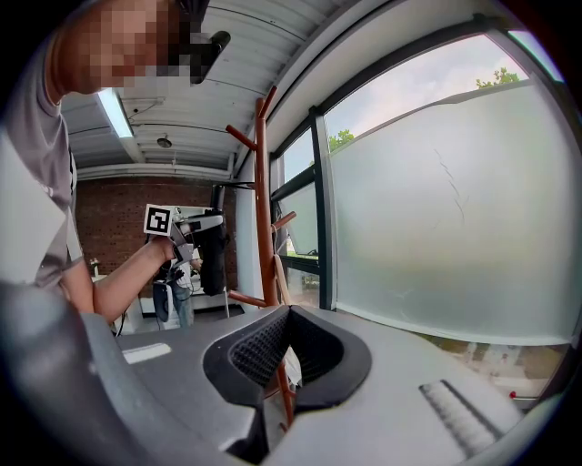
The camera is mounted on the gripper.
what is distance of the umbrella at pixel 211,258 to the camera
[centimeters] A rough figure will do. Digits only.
36
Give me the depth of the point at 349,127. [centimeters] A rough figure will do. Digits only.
91
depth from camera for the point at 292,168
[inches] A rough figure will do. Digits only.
65
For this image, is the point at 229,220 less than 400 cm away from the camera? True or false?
true
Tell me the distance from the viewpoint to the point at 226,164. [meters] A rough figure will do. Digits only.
2.47
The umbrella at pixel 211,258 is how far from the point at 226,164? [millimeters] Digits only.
2820
